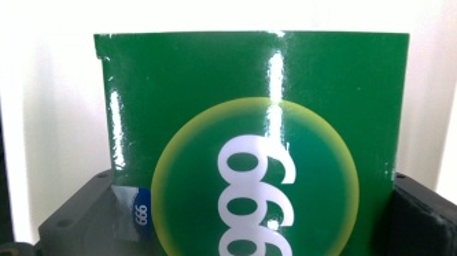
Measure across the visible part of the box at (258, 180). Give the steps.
Real size ≈ 7.4 cm
Opposite edges: (114, 180), (393, 180)
Apparent size = 393 − 114 = 279 px
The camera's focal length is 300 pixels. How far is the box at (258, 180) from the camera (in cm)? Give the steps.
Distance = focal length × real size ÷ apparent size = 300 × 7.4 ÷ 279 = 8.0 cm
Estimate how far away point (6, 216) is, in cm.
33.7
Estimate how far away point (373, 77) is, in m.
0.072
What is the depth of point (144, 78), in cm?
7.3
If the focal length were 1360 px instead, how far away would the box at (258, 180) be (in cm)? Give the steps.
Distance = focal length × real size ÷ apparent size = 1360 × 7.4 ÷ 279 = 36.1 cm
